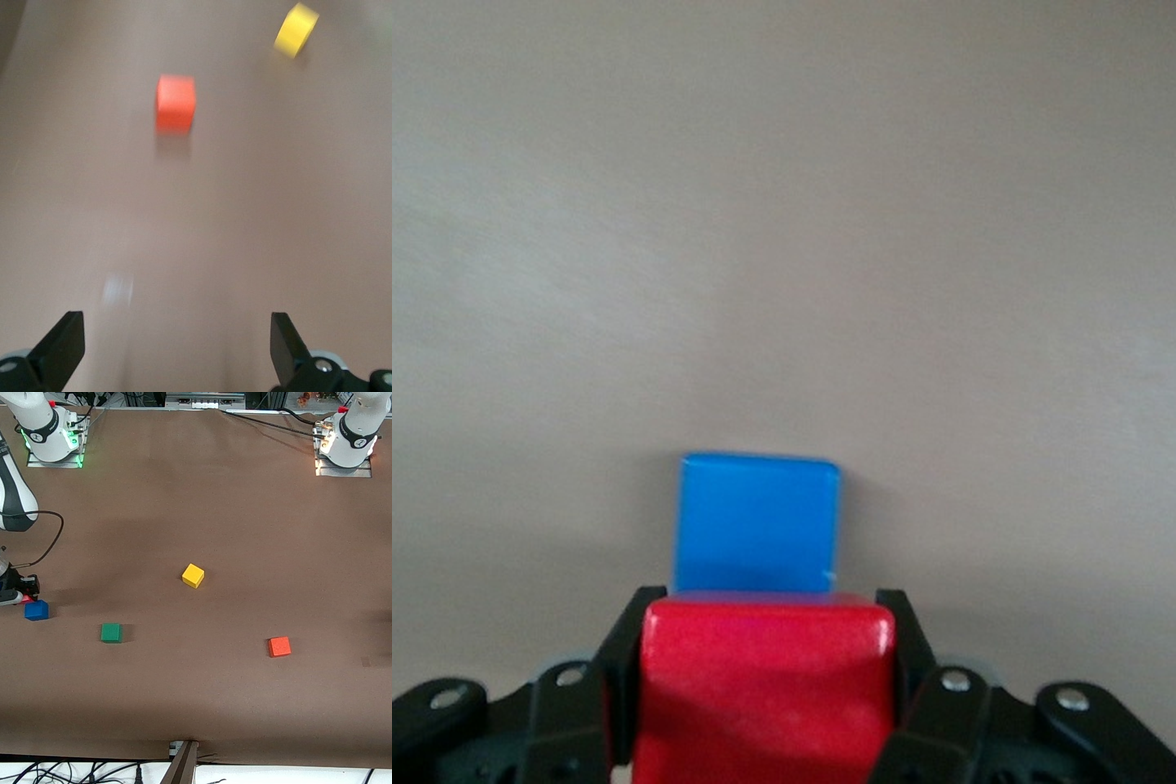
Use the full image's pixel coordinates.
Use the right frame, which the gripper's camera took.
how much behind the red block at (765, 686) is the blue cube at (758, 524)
7.8 cm
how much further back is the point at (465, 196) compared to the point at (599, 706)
14.5 cm
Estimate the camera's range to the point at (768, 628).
12.8 cm
